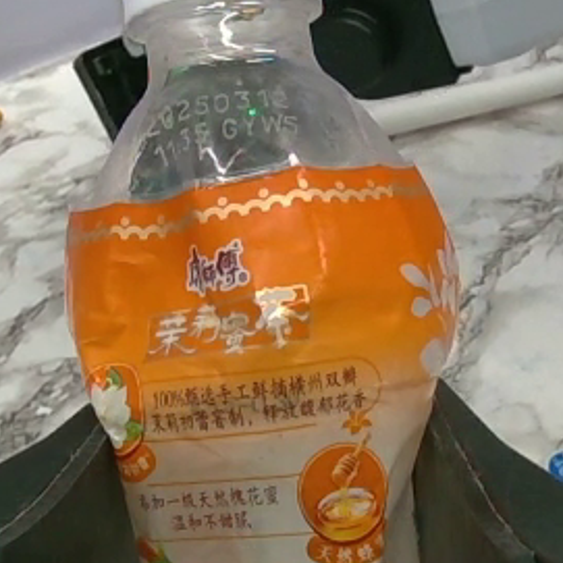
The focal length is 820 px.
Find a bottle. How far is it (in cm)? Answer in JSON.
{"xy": [260, 281], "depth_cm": 10.4}
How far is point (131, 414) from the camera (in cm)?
10.9
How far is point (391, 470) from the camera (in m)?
0.111
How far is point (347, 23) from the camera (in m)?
0.330
